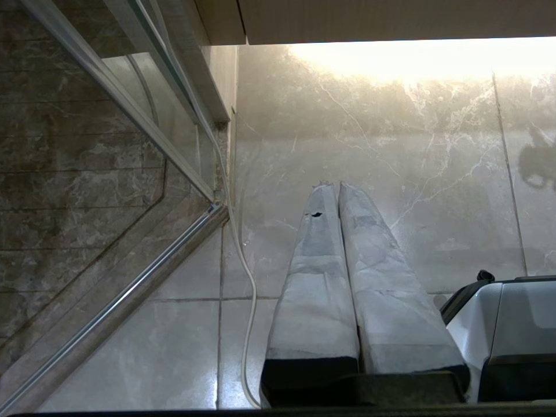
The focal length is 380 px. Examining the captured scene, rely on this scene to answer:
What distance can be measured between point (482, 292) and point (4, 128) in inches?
38.97

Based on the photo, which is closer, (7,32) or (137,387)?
(137,387)

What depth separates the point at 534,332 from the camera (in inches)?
17.80

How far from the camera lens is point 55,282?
2.477ft

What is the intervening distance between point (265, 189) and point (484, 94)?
52.5cm

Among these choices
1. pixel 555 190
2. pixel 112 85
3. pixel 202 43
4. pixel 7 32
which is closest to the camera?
pixel 112 85

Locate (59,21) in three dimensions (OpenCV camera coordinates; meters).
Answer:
(-0.159, -0.137, 0.290)

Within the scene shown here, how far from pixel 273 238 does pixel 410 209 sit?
28.4cm

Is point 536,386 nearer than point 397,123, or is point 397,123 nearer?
point 536,386

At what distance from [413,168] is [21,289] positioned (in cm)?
81.9

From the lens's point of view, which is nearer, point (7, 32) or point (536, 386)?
point (536, 386)

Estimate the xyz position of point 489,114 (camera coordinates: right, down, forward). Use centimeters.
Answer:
(45.9, -20.3, 79.6)

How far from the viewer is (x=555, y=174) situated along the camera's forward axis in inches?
29.51

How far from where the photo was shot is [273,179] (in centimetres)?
79.7

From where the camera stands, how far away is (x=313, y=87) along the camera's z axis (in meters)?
0.846

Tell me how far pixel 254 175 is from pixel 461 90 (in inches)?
19.38

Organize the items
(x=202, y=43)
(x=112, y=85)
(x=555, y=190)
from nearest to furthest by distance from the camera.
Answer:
(x=112, y=85) → (x=202, y=43) → (x=555, y=190)

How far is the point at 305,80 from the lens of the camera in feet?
2.794

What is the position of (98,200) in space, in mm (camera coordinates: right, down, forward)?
(-362, -15, 792)

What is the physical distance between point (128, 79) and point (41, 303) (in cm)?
56.8

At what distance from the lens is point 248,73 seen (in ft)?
2.846

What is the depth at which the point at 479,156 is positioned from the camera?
0.774 metres

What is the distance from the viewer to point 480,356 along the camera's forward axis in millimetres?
452
